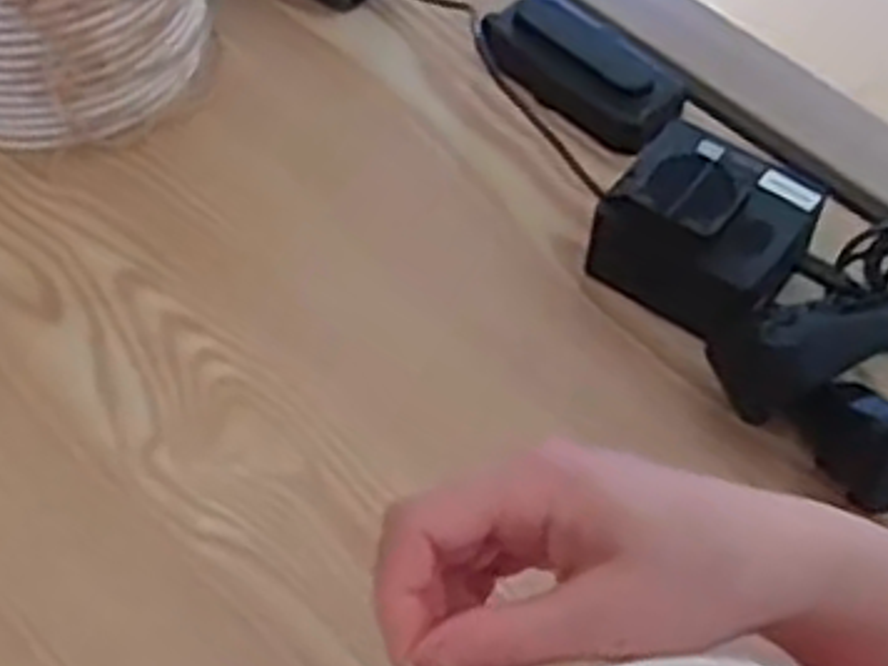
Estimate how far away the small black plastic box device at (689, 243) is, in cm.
62.1
